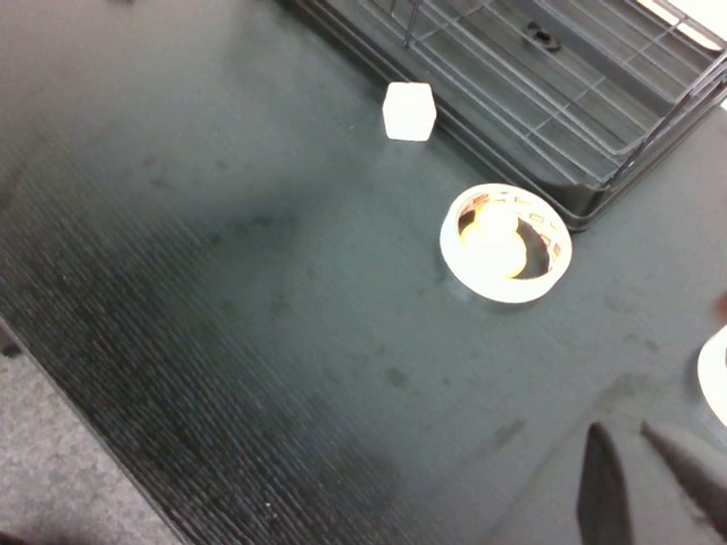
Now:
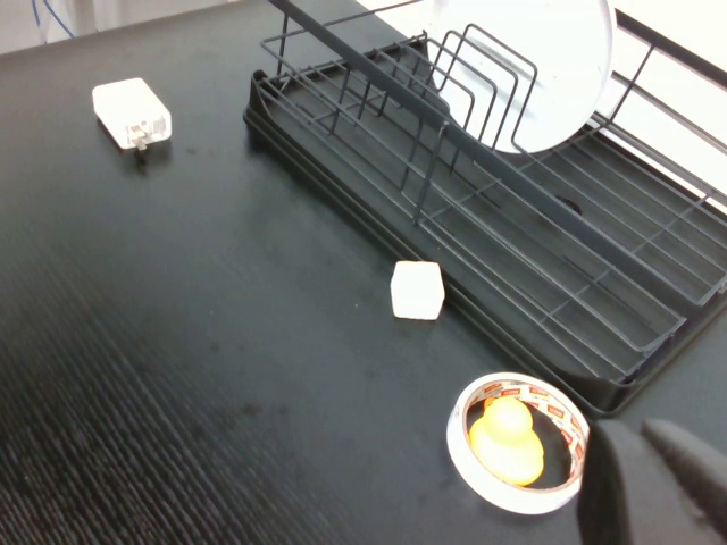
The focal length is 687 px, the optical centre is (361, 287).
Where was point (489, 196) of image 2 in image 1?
[473, 21]
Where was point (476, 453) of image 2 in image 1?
[467, 252]
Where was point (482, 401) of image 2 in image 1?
[471, 211]
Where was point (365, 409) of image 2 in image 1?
[365, 219]
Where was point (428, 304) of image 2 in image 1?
[420, 124]
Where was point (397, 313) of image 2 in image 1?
[389, 135]
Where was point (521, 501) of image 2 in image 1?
[508, 290]
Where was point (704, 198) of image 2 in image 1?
[677, 24]
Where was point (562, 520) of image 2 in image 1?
[542, 307]
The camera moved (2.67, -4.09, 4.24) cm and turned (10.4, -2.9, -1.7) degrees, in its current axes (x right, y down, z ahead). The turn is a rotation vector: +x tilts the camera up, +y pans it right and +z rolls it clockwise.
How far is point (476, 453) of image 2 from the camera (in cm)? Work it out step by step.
Same point in image 1: (467, 252)
Lens distortion: small
With the camera's turn undone = (467, 252) rotated by (-10.4, 2.9, 1.7) degrees = (503, 381)
Parallax in y = 381 − 453 = -72 px
Pixels from centre = 381 − 287 = 94 px
Depth = (focal length × move down − pixels from centre × move ahead) ÷ parallax = (687 × (-4.09) − 94 × 4.24) ÷ (-72) = (-2809.83 − 398.56) ÷ (-72) = -3208.39 ÷ (-72) = 44.6 cm
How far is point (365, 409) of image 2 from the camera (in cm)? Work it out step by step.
Same point in image 1: (365, 219)
Lens distortion: small
With the camera's turn undone = (365, 219) rotated by (-10.4, 2.9, 1.7) degrees = (400, 345)
Parallax in y = 345 − 409 = -64 px
Pixels from centre = 345 − 287 = 58 px
Depth = (focal length × move down − pixels from centre × move ahead) ÷ parallax = (687 × (-4.09) − 58 × 4.24) ÷ (-64) = (-2809.83 − 245.92) ÷ (-64) = -3055.75 ÷ (-64) = 47.7 cm
